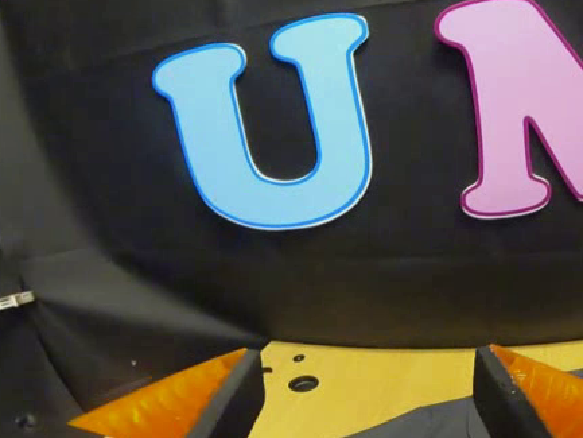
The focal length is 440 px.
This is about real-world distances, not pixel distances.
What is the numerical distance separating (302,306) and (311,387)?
164 mm

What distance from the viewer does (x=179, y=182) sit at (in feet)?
2.237

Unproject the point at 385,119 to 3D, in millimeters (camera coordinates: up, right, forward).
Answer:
(142, 118, 520)

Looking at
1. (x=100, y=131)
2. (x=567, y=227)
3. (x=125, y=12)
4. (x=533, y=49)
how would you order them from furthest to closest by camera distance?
(x=100, y=131), (x=125, y=12), (x=567, y=227), (x=533, y=49)

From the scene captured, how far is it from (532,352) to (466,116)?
0.461 m

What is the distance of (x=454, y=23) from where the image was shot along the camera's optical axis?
1.391 feet

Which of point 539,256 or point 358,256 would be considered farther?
point 358,256

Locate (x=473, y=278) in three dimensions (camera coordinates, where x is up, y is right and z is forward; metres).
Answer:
(-0.106, 0.263, 0.591)

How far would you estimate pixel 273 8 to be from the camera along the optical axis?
0.509m

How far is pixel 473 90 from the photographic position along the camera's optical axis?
0.454 meters

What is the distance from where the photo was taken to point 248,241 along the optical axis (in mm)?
681

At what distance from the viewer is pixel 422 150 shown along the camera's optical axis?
522 millimetres

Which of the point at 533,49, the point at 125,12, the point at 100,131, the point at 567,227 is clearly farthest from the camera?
the point at 100,131

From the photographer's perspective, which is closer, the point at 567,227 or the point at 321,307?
the point at 567,227

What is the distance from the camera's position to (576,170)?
436 mm

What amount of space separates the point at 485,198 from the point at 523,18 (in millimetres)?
263

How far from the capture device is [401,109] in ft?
1.662

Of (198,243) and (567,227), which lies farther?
(198,243)

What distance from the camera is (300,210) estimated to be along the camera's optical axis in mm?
620

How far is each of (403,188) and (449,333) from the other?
0.308m

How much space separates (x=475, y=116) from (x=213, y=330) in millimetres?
678

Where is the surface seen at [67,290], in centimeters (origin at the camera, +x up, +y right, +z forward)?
(-18.2, -47.4, 81.3)

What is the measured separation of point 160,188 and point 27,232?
35.5 centimetres
